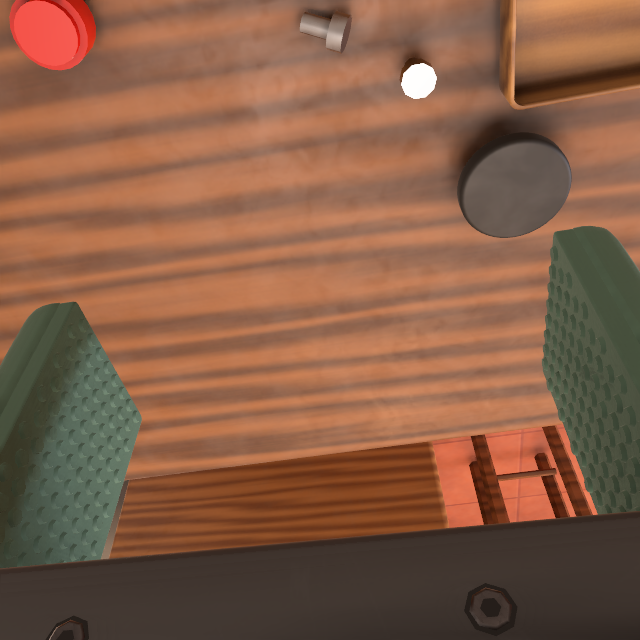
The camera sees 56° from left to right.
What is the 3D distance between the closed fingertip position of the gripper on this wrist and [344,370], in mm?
552

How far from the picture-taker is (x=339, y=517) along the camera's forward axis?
1447 mm

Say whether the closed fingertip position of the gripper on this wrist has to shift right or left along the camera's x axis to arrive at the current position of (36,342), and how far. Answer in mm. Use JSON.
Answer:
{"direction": "left", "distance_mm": 54}

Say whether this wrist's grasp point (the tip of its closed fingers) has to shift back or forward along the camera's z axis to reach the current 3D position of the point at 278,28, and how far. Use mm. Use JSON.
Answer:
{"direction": "forward", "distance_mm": 317}

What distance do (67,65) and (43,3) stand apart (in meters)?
0.042

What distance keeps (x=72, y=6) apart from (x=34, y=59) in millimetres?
50

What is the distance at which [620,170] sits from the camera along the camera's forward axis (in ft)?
1.733

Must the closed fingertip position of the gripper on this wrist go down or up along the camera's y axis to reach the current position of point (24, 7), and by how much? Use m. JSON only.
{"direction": "up", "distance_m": 0.212}

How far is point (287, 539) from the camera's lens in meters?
1.428

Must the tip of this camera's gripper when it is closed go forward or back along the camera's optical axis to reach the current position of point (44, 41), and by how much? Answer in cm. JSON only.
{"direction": "forward", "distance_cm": 28.7}

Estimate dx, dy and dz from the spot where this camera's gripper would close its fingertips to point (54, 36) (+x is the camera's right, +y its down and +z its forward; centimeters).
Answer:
(-18.3, -19.8, 28.5)

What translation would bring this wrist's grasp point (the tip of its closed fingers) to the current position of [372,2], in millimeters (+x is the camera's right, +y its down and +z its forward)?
(38, -233, 307)

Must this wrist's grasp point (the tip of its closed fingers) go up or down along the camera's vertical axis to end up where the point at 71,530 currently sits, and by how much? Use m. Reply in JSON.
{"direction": "down", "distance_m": 0.035}

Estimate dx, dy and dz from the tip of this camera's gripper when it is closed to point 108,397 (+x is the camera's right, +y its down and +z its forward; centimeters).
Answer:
(-4.6, 1.3, 0.2)

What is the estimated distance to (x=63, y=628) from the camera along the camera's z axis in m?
0.064

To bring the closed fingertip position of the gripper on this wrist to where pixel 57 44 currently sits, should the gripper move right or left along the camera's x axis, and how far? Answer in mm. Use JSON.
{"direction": "left", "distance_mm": 182}

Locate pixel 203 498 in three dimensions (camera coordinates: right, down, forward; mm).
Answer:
(-300, 459, 1559)

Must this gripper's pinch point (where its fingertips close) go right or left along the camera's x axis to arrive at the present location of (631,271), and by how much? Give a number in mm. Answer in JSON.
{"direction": "right", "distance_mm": 51}

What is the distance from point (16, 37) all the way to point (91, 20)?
0.052m

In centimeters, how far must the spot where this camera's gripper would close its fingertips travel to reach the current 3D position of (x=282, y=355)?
53.5
